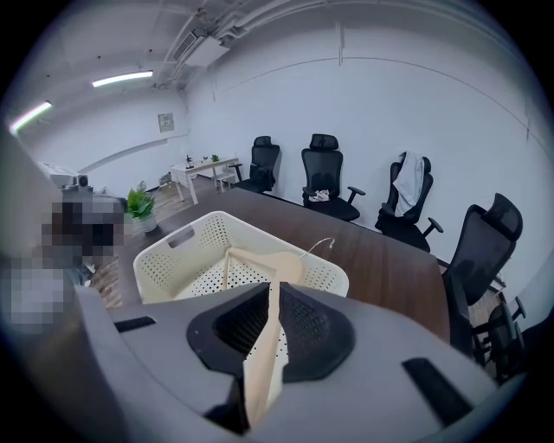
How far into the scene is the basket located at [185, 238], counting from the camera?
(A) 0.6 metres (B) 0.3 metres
B
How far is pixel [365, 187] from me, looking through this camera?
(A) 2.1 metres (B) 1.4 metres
B
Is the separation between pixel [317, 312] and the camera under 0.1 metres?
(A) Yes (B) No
A
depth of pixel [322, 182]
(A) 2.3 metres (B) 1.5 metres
B
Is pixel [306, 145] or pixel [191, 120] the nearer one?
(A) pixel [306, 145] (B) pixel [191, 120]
A
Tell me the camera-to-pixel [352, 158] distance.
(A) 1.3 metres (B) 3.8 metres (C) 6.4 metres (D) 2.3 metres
A
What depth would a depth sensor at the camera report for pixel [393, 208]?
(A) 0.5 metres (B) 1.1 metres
B
